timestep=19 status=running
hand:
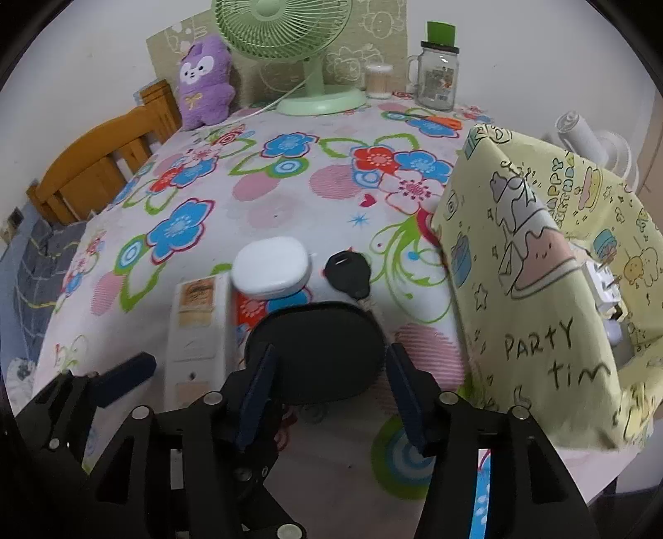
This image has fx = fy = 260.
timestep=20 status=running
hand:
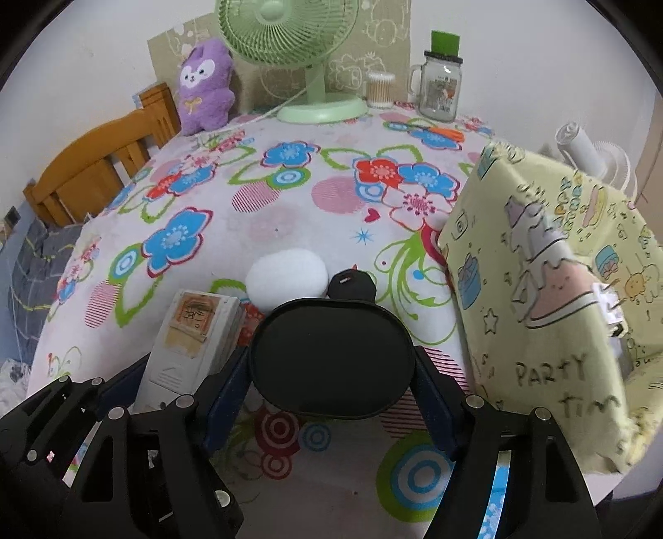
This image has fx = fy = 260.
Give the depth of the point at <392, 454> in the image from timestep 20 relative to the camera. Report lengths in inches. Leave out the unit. 4.4
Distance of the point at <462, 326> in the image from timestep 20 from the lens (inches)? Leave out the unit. 6.0
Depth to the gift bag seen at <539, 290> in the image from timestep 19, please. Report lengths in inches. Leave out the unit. 2.6
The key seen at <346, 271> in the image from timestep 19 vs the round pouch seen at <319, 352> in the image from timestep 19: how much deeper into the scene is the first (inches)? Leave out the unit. 2.1
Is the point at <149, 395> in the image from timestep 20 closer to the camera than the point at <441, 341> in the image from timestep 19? Yes.
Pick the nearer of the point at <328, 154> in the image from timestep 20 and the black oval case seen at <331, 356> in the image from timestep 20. black oval case seen at <331, 356> in the image from timestep 20
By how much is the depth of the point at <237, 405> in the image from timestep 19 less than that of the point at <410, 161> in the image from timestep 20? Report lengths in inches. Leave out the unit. 7.9
